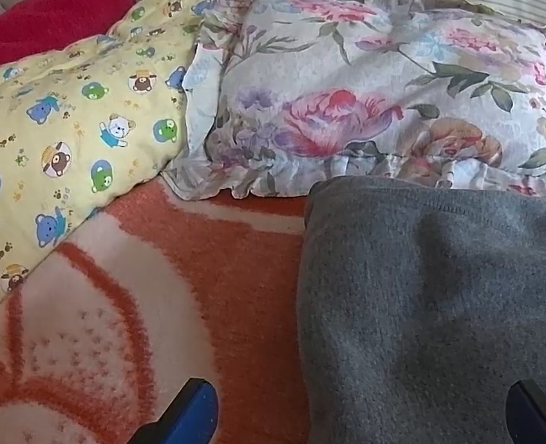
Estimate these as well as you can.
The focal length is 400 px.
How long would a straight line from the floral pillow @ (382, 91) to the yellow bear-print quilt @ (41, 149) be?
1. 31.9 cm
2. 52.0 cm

1. 31.9 cm

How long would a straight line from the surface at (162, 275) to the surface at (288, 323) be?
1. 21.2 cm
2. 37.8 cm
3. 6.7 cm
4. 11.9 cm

4. 11.9 cm

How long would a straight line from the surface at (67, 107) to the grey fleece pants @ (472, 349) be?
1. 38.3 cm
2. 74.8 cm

1. 38.3 cm

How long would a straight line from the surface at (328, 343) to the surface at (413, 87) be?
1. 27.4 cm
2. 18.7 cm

1. 27.4 cm

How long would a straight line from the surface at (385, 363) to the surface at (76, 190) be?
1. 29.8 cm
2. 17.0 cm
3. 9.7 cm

1. 29.8 cm

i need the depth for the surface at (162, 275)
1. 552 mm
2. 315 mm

2. 315 mm

